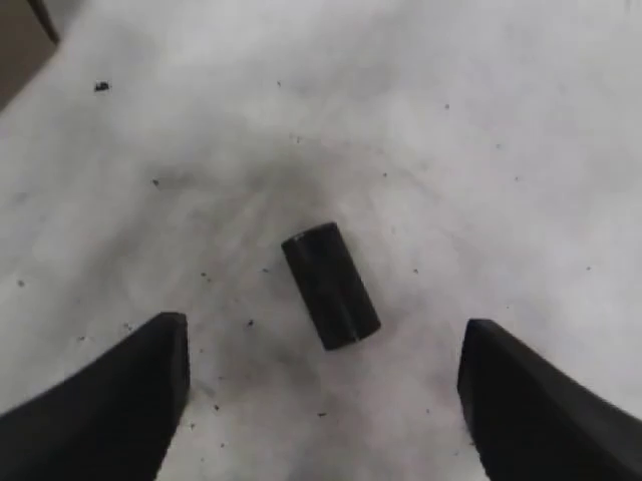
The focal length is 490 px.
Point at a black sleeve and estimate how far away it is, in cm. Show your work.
Location: (331, 287)
Edge pixels: (305, 230), (355, 342)
Span in the image = sqrt((355 - 305)**2 + (342 - 230)**2) = 123 px
Physical span ~ 3.5 cm
Distance from the camera = focal length * physical span / span in the image = 490 * 3.5 / 123 = 13.9 cm
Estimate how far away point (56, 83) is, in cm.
14.6
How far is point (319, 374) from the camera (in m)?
0.14
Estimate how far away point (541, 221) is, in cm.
16.5
